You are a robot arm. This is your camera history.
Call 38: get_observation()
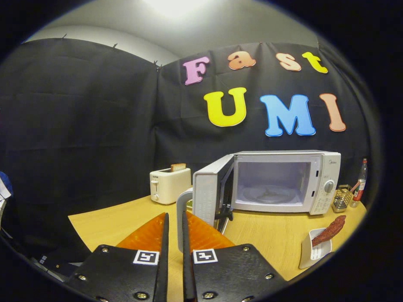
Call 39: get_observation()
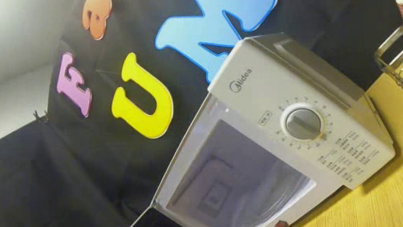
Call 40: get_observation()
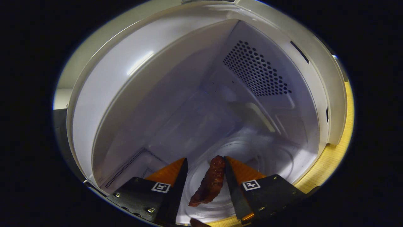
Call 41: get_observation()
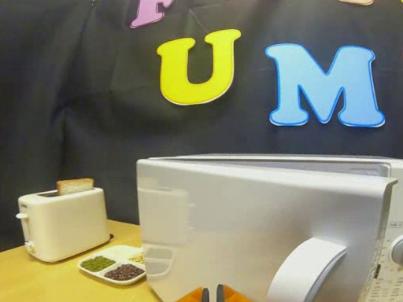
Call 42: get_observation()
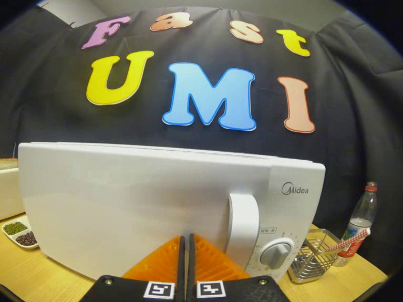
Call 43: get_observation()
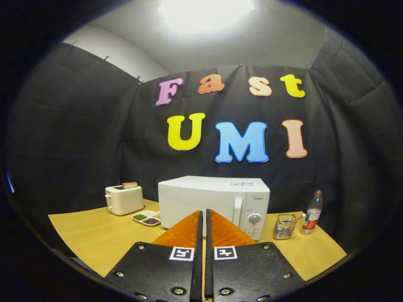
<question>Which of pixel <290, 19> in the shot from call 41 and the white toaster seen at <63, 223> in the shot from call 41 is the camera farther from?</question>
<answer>pixel <290, 19> in the shot from call 41</answer>
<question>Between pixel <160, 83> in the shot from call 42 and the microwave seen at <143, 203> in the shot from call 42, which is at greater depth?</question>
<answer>pixel <160, 83> in the shot from call 42</answer>
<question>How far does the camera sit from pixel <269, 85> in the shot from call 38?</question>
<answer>~31.7 inches</answer>
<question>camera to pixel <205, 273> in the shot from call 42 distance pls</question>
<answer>~3.0 inches</answer>
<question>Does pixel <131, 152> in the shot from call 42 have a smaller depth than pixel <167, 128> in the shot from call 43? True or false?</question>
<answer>true</answer>
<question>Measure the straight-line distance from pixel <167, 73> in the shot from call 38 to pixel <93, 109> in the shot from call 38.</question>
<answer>~33.0 inches</answer>
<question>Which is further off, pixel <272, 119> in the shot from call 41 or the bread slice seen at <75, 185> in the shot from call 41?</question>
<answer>pixel <272, 119> in the shot from call 41</answer>
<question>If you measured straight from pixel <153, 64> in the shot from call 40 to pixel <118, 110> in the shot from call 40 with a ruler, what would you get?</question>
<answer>~2.2 inches</answer>
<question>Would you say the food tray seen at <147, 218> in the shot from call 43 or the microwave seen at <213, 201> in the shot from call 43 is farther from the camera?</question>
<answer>the food tray</answer>
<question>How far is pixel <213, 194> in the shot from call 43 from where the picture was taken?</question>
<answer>~16.4 inches</answer>
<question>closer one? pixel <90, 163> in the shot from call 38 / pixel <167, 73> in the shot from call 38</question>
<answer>pixel <90, 163> in the shot from call 38</answer>
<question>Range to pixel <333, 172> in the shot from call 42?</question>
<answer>~23.6 inches</answer>
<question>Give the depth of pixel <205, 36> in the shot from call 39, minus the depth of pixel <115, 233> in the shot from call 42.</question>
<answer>25.3 inches</answer>
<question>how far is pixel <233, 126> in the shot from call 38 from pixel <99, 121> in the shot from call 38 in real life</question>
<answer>~35.5 inches</answer>
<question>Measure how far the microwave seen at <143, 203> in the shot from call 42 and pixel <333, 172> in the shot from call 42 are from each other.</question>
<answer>~31.3 inches</answer>
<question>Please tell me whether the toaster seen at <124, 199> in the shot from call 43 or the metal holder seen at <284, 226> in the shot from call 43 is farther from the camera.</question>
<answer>the toaster</answer>
